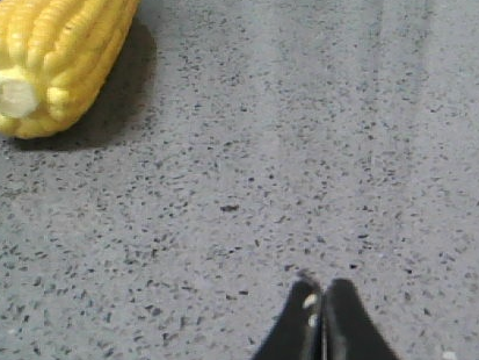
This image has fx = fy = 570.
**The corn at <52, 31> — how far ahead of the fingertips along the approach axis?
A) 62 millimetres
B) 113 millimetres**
B

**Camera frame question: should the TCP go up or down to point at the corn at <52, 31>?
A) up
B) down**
A

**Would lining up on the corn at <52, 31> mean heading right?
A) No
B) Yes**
A

